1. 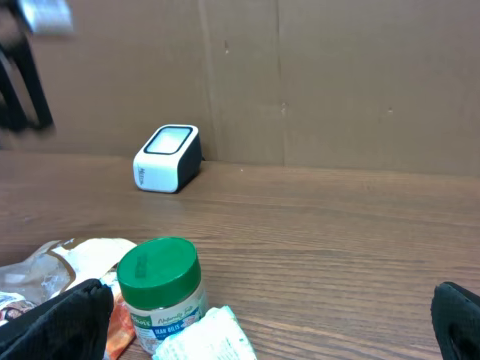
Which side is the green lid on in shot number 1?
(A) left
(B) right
A
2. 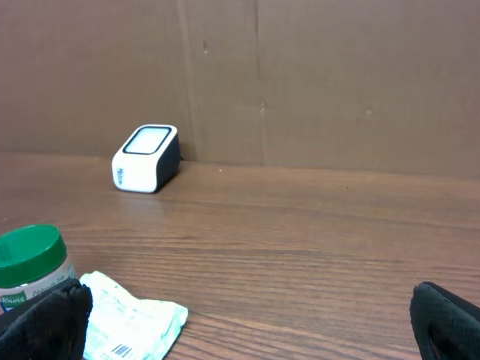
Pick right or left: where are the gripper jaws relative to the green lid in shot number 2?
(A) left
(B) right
B
